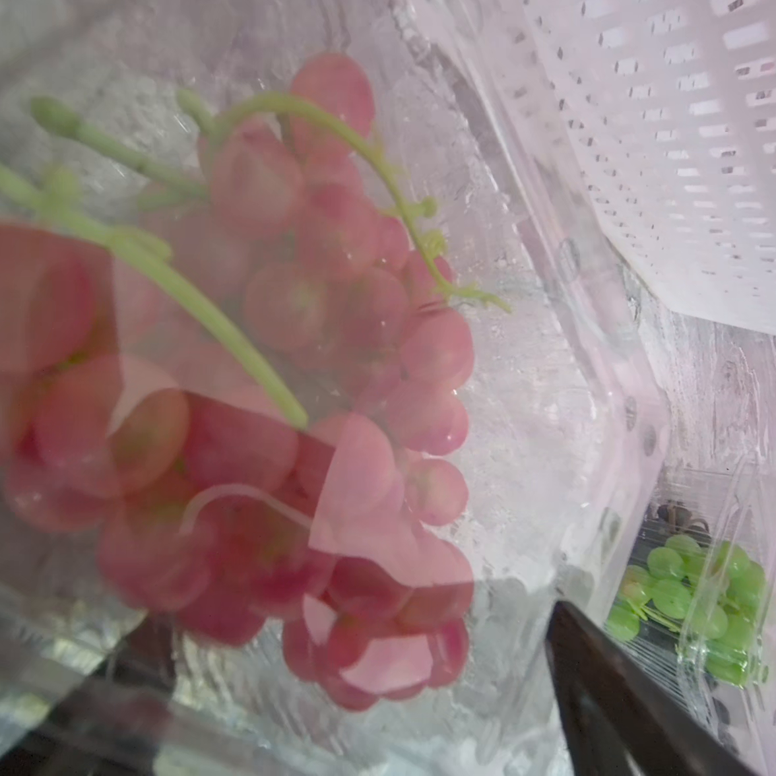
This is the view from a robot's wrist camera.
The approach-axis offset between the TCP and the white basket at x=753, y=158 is 82 mm.
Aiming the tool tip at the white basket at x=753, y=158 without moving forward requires 116 mm right and 82 mm up.
